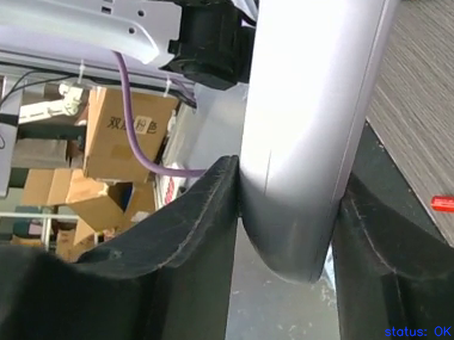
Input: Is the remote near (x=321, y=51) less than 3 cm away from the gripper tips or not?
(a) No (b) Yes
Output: a
